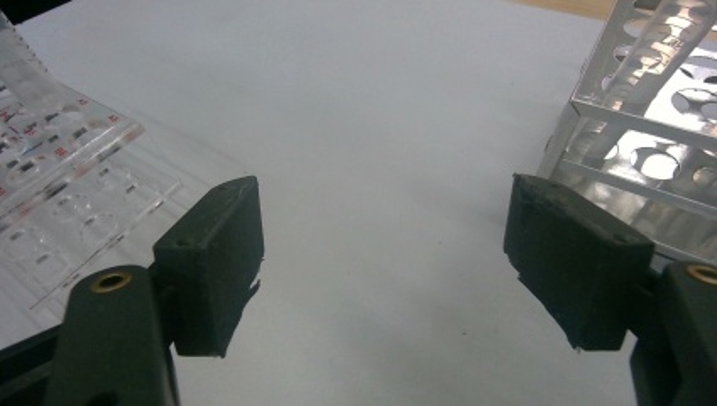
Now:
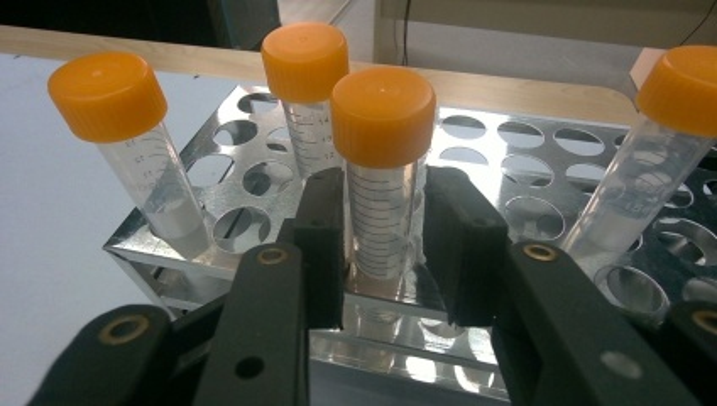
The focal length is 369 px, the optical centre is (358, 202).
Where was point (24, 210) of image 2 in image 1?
[358, 88]
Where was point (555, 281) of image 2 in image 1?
on the gripper
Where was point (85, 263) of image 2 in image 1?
[419, 135]
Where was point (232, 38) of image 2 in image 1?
out of view
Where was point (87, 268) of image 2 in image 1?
[421, 139]
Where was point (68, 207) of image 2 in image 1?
[391, 91]
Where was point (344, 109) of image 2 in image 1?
out of view
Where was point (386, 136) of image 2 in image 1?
out of view
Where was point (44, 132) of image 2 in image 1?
[352, 30]
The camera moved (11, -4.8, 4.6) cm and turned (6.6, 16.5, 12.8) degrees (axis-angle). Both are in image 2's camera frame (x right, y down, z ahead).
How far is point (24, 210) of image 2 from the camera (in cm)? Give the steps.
Match in image 1: (358, 88)
Lens distortion: small
Corrected for the turn = (358, 88) rotated by (-6.6, -16.5, -12.8) degrees = (229, 143)
Disparity in x = 229 - 24 = 205 px
Pixels from centre = 229 - 358 = -129 px
Depth = (focal length * move right - pixels from centre * move ahead) / disparity = (369 * 11 - (-129) * 4.6) / 205 = (4059 - (-593.4)) / 205 = 4652.4 / 205 = 22.7 cm
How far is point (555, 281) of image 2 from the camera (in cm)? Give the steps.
Match in image 1: it moves with the camera, so can't triangulate
Depth ≈ 6.0 cm
